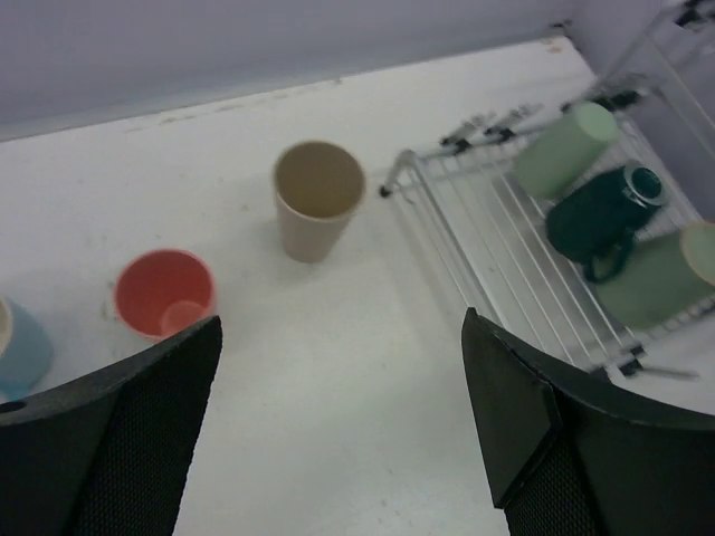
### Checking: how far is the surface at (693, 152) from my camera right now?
The depth is 68.2 centimeters.

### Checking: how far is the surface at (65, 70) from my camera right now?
The depth is 47.5 centimeters.

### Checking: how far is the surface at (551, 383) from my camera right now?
The depth is 8.6 centimeters.

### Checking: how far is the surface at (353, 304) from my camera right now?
The depth is 49.4 centimeters.

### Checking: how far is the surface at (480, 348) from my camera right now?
The depth is 12.3 centimeters.

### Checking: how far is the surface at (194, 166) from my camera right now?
The depth is 51.5 centimeters.

